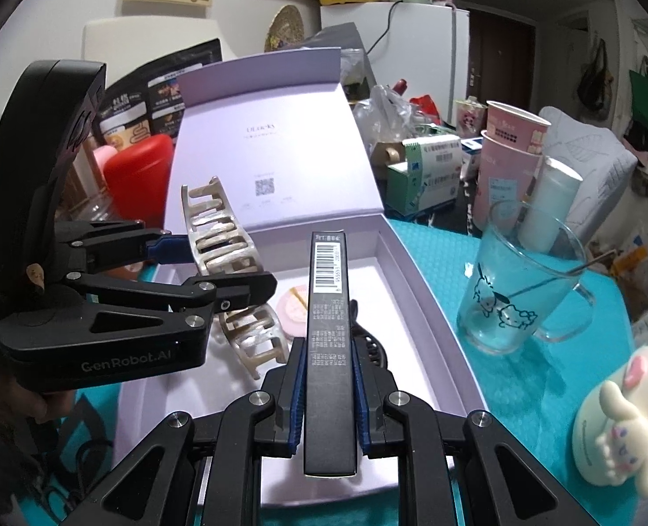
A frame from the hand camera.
1. Tell me by how much the open lilac box located at (428, 308) is farther from the camera than the slim black lip-gloss carton located at (328, 326). I need it in m. Reply in plain English.
Estimated 0.076 m.
2. Between the slim black lip-gloss carton located at (328, 326) and the open lilac box located at (428, 308), how far is it in m? Reply in plain English.
I get 0.106 m.
3. Give the depth of the teal mat located at (525, 396) relative to the camera. I need it in m. Reply in plain English.
Around 0.158 m.
4. depth from camera for point (114, 183)
I need it in m. Reply in plain English.
Somewhere near 0.237 m.
5. depth from camera for point (394, 122)
I need it in m. Reply in plain English.
I'd say 0.371 m.
6. From this vantage point, how far off is point (306, 226) in m? Reply in plain English.
The camera is 0.254 m from point (306, 226).
7. Is point (512, 353) in excess of 0.3 m from the lens?
no
